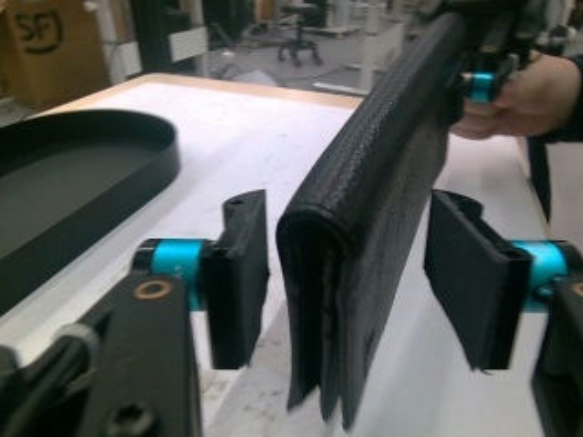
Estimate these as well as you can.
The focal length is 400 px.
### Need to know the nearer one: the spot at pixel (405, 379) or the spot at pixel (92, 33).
The spot at pixel (405, 379)

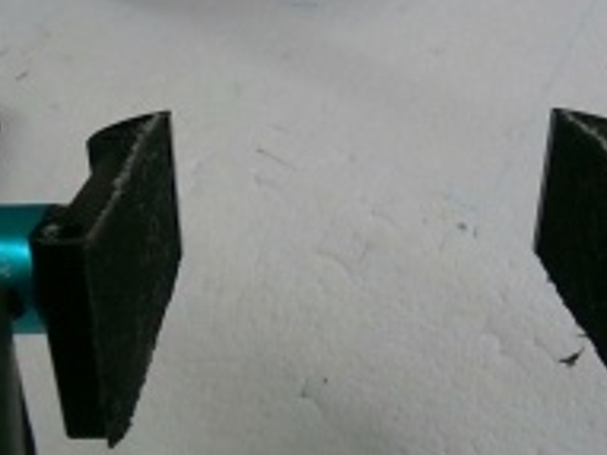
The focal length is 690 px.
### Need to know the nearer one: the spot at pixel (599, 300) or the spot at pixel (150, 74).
The spot at pixel (599, 300)

